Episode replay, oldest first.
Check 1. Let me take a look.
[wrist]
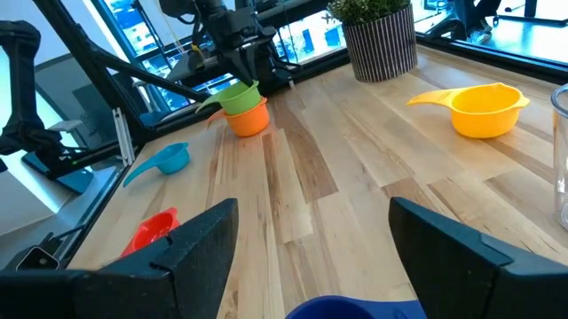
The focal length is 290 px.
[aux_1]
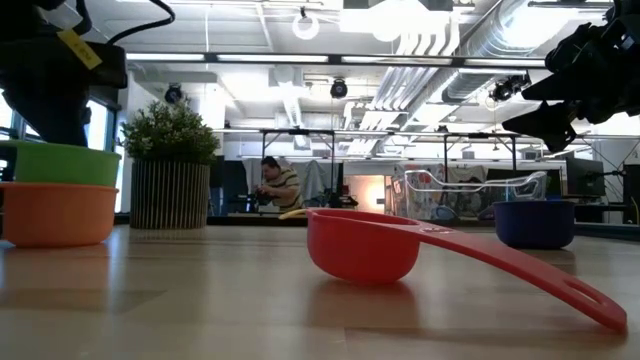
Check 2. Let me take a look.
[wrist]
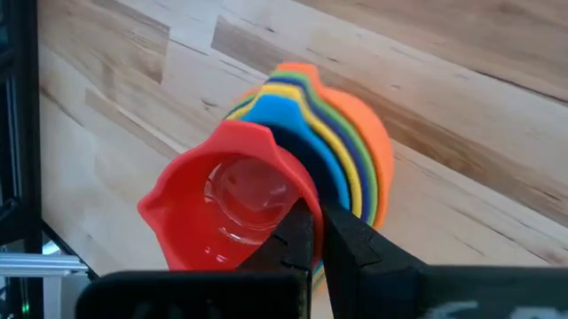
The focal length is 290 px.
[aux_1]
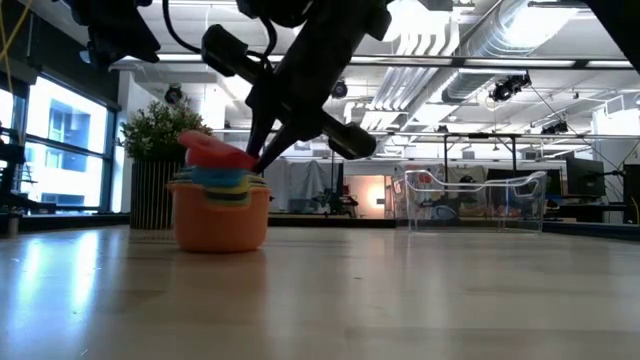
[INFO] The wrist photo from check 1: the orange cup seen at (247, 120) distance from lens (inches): 21.2
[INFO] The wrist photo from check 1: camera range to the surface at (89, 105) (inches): 83.7
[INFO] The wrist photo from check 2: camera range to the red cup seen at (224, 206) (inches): 4.8
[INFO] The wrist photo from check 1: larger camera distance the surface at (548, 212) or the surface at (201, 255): surface at (548, 212)
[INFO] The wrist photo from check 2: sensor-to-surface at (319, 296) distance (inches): 7.9
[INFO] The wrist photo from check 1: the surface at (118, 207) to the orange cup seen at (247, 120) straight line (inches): 11.0
